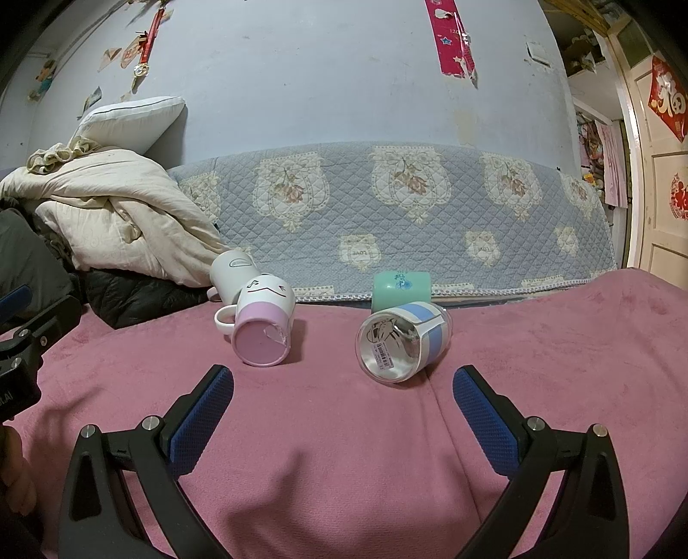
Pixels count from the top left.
Prompt: Between the surface at x=308, y=499 and the surface at x=204, y=143, what's closest to the camera?
Response: The surface at x=308, y=499.

Prompt: Could you estimate how far the surface at x=407, y=257 is from the camera?
Response: 558 millimetres.

Prompt: Does the surface at x=440, y=247 or the surface at x=187, y=385 sit farther from the camera?
Response: The surface at x=440, y=247.

Prompt: What is the depth value of the surface at x=400, y=355?
Response: 256 millimetres.

Prompt: Now find how far the surface at x=407, y=257 is from the surface at x=440, y=247.
Response: 81 millimetres.

Prompt: What's the camera depth reading for the surface at x=349, y=114?
Response: 613 millimetres.

